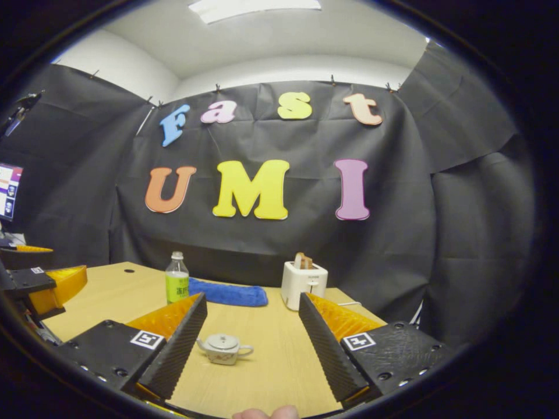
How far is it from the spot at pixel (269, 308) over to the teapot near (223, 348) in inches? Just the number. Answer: 14.2
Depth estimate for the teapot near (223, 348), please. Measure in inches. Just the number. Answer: 8.4
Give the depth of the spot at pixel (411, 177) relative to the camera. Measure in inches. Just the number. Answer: 29.1
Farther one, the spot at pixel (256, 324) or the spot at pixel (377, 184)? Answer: spot at pixel (377, 184)
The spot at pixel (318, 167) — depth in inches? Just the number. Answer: 33.5
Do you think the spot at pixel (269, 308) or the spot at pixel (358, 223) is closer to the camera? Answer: spot at pixel (269, 308)
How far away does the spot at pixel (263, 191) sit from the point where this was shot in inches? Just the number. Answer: 33.6
